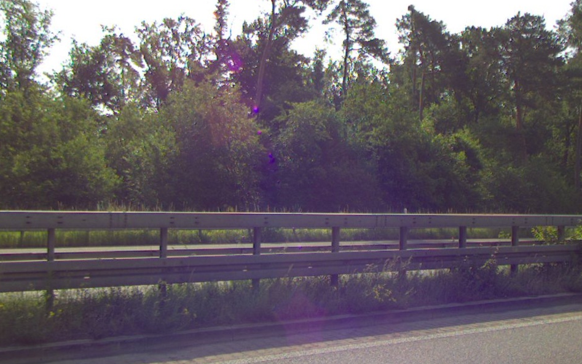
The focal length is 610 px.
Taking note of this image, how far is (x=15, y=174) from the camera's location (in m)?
29.3

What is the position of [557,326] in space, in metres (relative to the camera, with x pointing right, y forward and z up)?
(3.34, 7.58, -1.74)

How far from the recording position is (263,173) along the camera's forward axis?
36.6 m

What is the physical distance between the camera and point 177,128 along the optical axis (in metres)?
36.9

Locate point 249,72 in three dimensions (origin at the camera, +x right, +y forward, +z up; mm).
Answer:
(-3486, 50305, 8667)

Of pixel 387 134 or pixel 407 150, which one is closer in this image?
pixel 387 134

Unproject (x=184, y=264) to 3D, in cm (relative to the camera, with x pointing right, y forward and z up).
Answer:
(-132, 744, -98)

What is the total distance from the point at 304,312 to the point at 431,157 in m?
37.3

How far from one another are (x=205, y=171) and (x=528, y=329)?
2964cm

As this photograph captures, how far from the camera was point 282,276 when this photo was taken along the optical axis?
25.5ft

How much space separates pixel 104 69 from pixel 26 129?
30.9 meters

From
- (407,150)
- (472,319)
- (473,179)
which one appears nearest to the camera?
(472,319)

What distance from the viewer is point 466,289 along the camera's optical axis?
29.6 ft

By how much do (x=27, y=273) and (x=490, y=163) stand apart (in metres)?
47.7

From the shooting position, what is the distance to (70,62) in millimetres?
65204

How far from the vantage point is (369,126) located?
1754 inches

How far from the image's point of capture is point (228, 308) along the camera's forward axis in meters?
7.26

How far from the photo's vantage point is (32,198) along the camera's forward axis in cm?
2933

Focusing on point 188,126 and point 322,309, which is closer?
point 322,309

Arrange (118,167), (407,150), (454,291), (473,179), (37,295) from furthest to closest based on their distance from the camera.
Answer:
(473,179), (407,150), (118,167), (454,291), (37,295)

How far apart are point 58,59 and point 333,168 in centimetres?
4028

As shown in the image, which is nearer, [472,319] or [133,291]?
[133,291]

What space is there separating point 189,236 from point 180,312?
1488 centimetres
